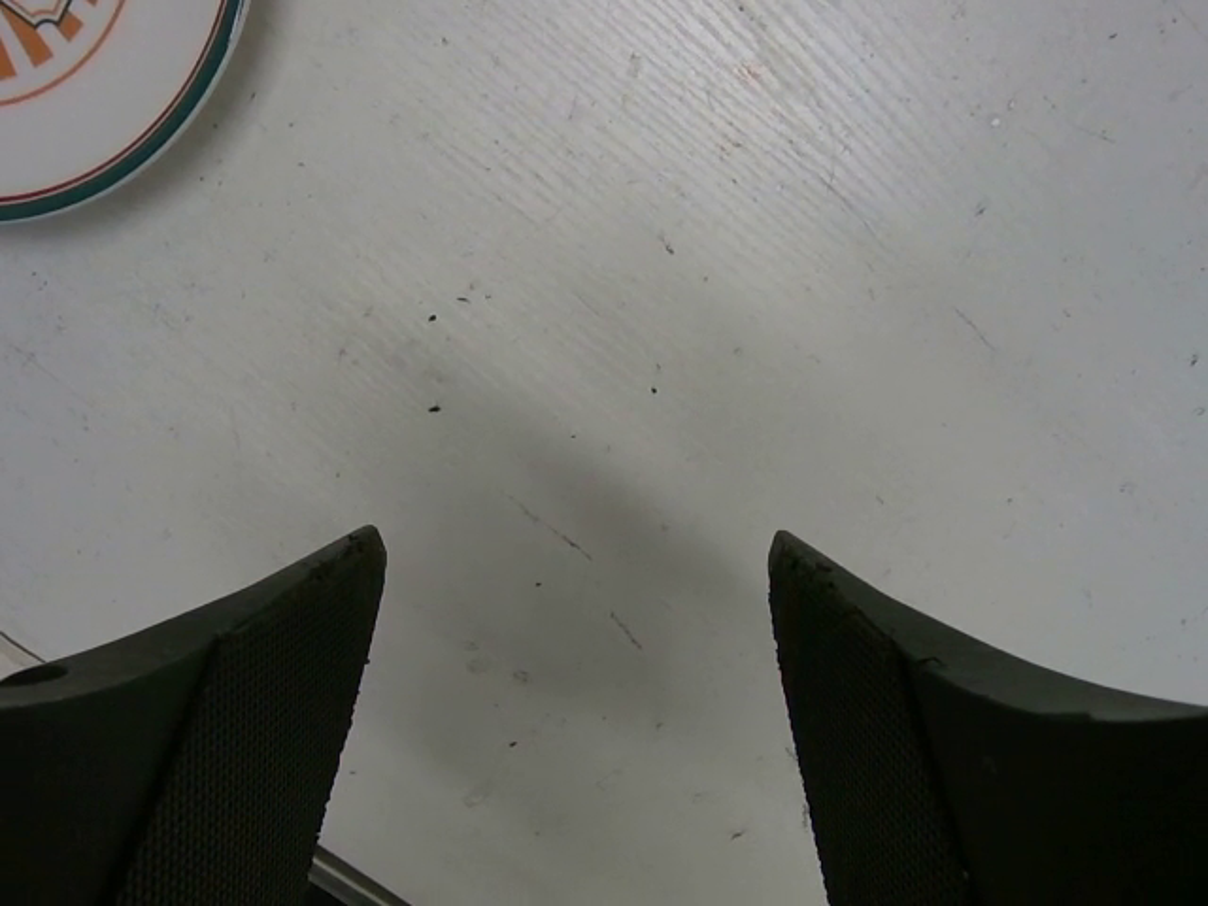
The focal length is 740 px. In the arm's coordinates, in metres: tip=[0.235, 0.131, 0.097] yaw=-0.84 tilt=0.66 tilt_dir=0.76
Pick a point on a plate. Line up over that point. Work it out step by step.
Plate: pixel (102, 76)
Going straight down, the gripper lands at: (592, 454)
Gap right in the image ≈ -0.135 m
Gap up in the image ≈ 0.107 m
Image right, in the arm's axes = (cos(yaw), sin(yaw)) = (cos(-0.84), sin(-0.84)) = (0.667, -0.745)
Image up, in the arm's axes = (-sin(yaw), cos(yaw)) = (0.745, 0.667)
Move = gap right * image right + gap up * image up = -0.135 * (0.667, -0.745) + 0.107 * (0.745, 0.667) = (-0.010, 0.172) m
New position = tip + move = (0.235, 0.131) + (-0.010, 0.172) = (0.225, 0.303) m
Distance to move = sqrt((-0.010)^2 + 0.172^2) = 0.172 m
Lined up before moving (within 0.02 m)? 0.172 >= 0.02, so no
